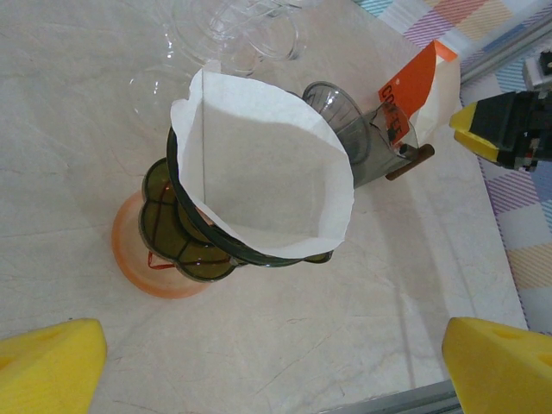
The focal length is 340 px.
Turn the image a quarter turn anticlockwise: which of the dripper located at (185, 241) or the filter located at (267, 172) is then nearer the right-hand edge?
the dripper
Which of the dripper located at (185, 241) or the filter located at (267, 172) has the larger y coordinate if y increases downward in the image?
the dripper
From the camera's perspective, if the gripper moves sideways to knock the dripper located at (185, 241) aside, is the gripper side farthest from the dripper located at (185, 241) its left or right?
right
